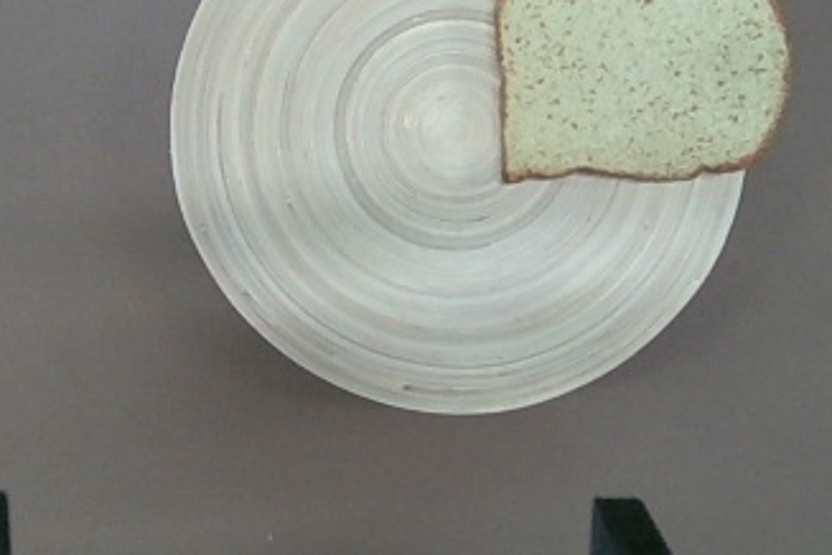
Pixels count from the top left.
Determine whether the bread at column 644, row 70 must move left or right to become horizontally centred in the image.
left

Ignoring horizontal offset, is the bread down or up from the plate at column 349, row 210 in the frame?
up

in this photo, which way does the plate at column 349, row 210 have to slide to end up at the bread: right or left?
right

Would the fingertips overshoot the level of the bread were the gripper moved 13 cm forward along its axis? (yes/no)
No.

